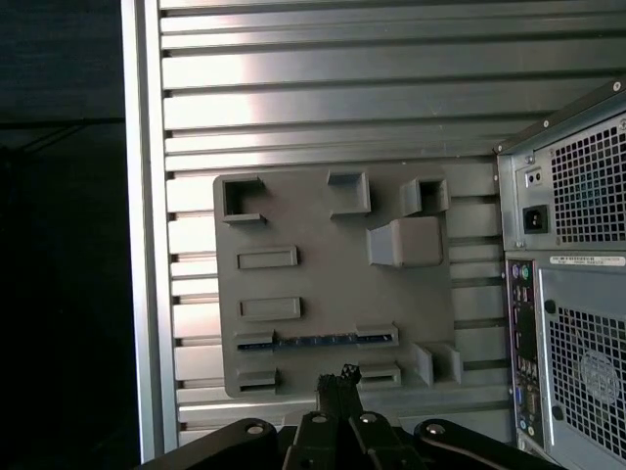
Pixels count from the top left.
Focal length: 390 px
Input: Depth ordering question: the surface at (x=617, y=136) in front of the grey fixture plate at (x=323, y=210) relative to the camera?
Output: Yes.
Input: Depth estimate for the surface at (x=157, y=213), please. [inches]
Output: About 14.6 inches.
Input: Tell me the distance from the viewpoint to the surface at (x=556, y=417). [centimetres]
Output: About 29.8 centimetres.
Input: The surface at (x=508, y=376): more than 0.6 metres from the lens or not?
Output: No.
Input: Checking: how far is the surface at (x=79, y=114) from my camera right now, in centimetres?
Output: About 116.6 centimetres.
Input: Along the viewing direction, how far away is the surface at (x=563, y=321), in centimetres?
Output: About 28.2 centimetres.
